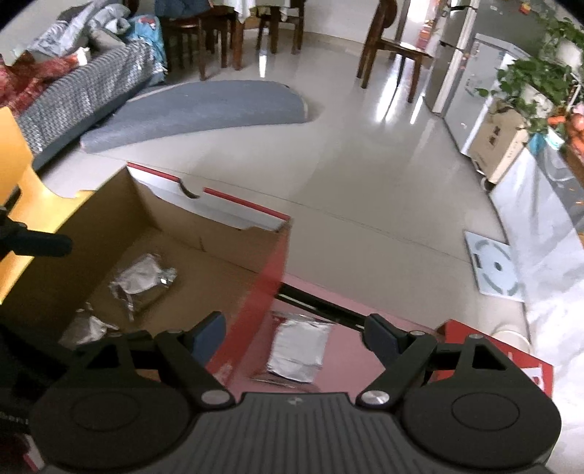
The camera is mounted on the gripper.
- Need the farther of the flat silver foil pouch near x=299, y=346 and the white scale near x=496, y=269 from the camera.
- the white scale
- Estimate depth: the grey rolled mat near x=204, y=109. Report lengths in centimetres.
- 97.4 cm
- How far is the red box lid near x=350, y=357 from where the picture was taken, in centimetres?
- 28.8 cm
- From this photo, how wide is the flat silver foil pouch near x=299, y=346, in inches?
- 2.1 in
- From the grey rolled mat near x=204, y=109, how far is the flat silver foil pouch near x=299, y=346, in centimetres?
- 105.9 cm
